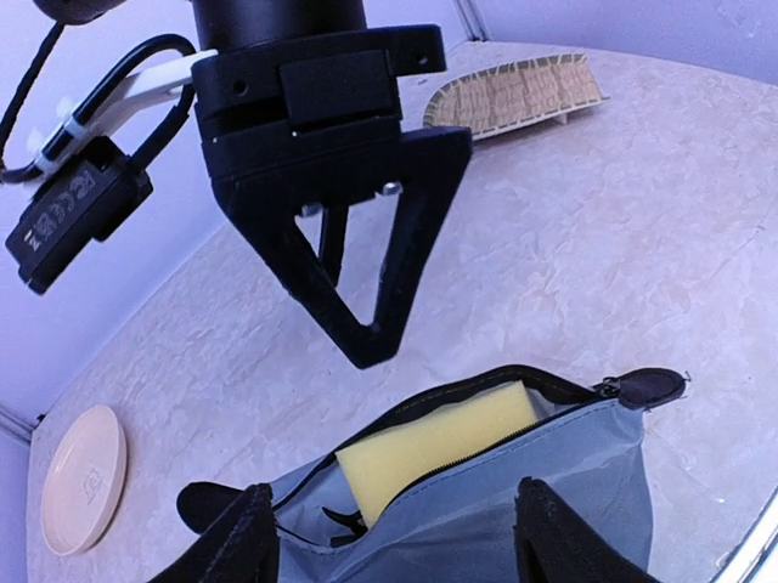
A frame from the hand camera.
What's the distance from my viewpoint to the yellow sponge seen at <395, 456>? 17.1 cm
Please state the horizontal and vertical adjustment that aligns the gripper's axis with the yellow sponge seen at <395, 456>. Right: 0.1 cm, down: 5.0 cm
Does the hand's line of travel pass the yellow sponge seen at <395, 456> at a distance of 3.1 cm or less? No
